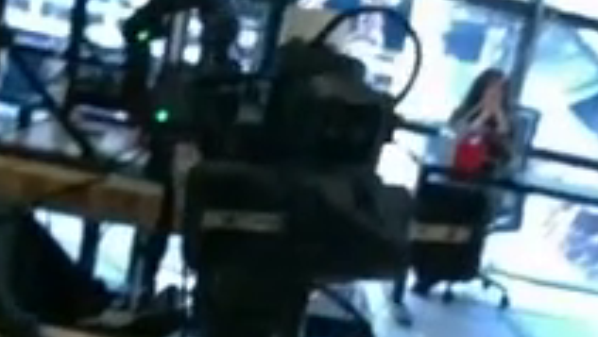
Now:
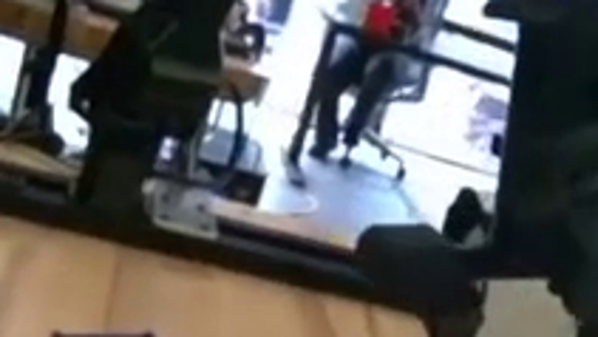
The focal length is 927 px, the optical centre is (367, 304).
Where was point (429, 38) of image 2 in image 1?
[520, 168]
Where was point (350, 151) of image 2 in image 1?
[451, 284]
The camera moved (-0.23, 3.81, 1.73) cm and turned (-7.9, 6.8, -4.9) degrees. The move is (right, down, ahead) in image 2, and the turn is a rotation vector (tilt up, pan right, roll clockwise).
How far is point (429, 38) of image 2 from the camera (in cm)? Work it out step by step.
In image 1: (520, 168)
Lens distortion: small
Corrected for the turn = (520, 168) rotated by (7.9, -6.8, 4.9) degrees = (428, 46)
Disparity in y = 46 - 38 = 8 px, too small to triangulate
Depth by eye ≈ 399.9 cm
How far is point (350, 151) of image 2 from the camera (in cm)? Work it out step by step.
In image 1: (451, 284)
Lens distortion: small
Corrected for the turn = (451, 284) rotated by (7.9, -6.8, 4.9) degrees = (348, 158)
Disparity in y = 158 - 151 = 7 px, too small to triangulate
Depth by eye ≈ 403.9 cm
